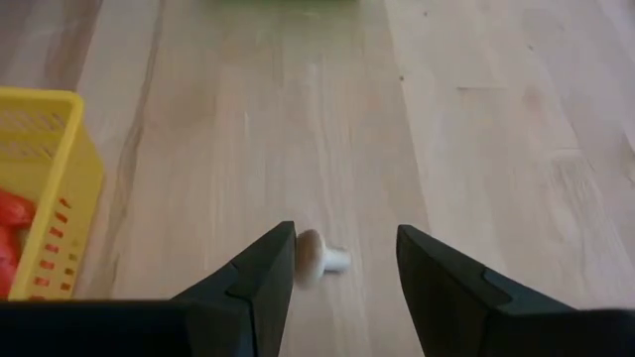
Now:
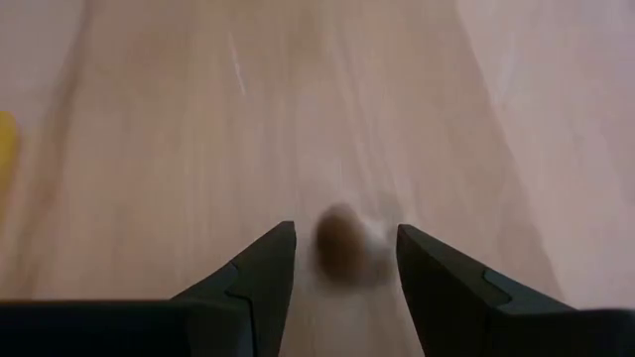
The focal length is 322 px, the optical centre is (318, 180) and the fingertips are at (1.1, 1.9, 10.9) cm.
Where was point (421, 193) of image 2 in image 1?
[364, 225]
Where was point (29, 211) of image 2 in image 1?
[111, 225]
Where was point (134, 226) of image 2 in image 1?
[178, 238]
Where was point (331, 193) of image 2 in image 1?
[305, 222]
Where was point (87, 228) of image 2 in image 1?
[148, 238]
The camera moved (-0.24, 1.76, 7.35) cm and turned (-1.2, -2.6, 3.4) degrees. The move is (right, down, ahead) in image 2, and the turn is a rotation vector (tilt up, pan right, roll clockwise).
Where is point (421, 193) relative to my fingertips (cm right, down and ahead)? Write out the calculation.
Match in image 1: (364, 225)
Lens distortion: small
With the camera's turn undone = (364, 225) rotated by (1.2, 2.6, -3.4) degrees = (381, 215)
Shift in x = 381 − 421 = -40 px
Pixels from centre = 381 − 318 = 63 px
Depth = (focal length × move right − pixels from centre × move ahead) / shift = (322 × (-0.24) − 63 × 7.35) / (-40) = (-77.28 − 463.05) / (-40) = -540.33 / (-40) = 13.5 cm
Right of the camera = (x − centre x) × depth / focal length = (421 − 318) × 13.5 / 322 = 4.3 cm
Down from the camera = (y − centre y) × depth / focal length = (193 − 180) × 13.5 / 322 = 0.5 cm
From the fingertips = (right, down, depth) − fingertips = (4.3, 0.5, 13.5) − (1.1, 1.9, 10.9) = (3.2, -1.4, 2.6) cm
Between the fingers? no
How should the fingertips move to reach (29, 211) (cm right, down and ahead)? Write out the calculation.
Match in image 1: (111, 225)
Lens distortion: small
With the camera's turn undone = (111, 225) rotated by (1.2, 2.6, -3.4) degrees = (134, 228)
Shift in x = 134 − 29 = 105 px
Pixels from centre = 134 − 318 = -184 px
Depth = (focal length × move right − pixels from centre × move ahead) / shift = (322 × (-0.24) − (-184) × 7.35) / 105 = (-77.28 − (-1352.4)) / 105 = 1275.12 / 105 = 12.1 cm
Right of the camera = (x − centre x) × depth / focal length = (29 − 318) × 12.1 / 322 = -10.9 cm
Down from the camera = (y − centre y) × depth / focal length = (211 − 180) × 12.1 / 322 = 1.2 cm
From the fingertips = (right, down, depth) − fingertips = (-10.9, 1.2, 12.1) − (1.1, 1.9, 10.9) = (-12.0, -0.7, 1.2) cm
Between the fingers? no
